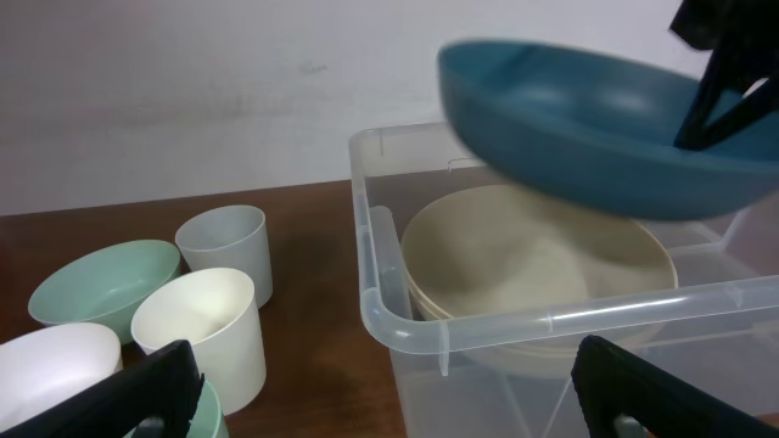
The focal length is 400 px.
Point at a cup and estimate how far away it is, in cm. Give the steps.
Position in the image: (203, 239)
Edges: (188, 262), (267, 254)
Size in pixels = √((267 - 188)² + (262 - 254)²) = 79 px
Actual size ≈ 6.5 cm
Depth = focal length · actual size / size in pixels = 400 · 6.5 / 79 = 32.9 cm
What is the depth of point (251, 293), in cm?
26.2
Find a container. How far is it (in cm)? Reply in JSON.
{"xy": [466, 399], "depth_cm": 19.6}
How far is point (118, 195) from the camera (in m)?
0.60
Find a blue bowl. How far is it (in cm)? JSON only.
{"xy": [579, 156], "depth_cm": 16.8}
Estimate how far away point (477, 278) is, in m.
0.35
